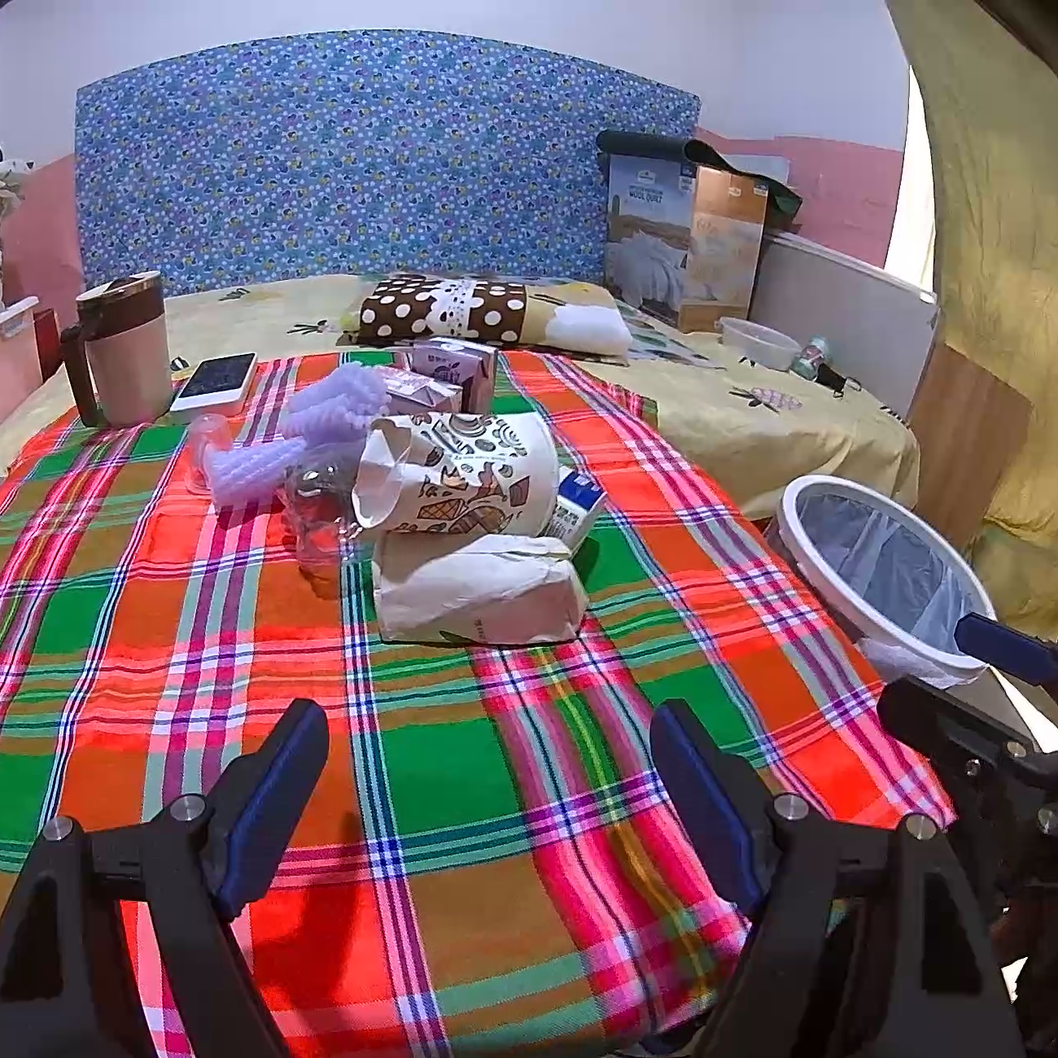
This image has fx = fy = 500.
Question: If the robot picked up the paper bag @ x=440, y=589, would it need to carry it left or right to reach the phone?
Answer: Left.

Question: which way does the paper bag @ x=440, y=589 move in the image to get to the phone, up or down?
Answer: Up.

Question: Measured from the camera, is the paper bag @ x=440, y=589 closer or farther than the phone?
Answer: Closer.

Question: Is a finger opening of 9 cm wide enough for the paper bag @ x=440, y=589? Write 1 for yes and 0 for no.
Answer: 1

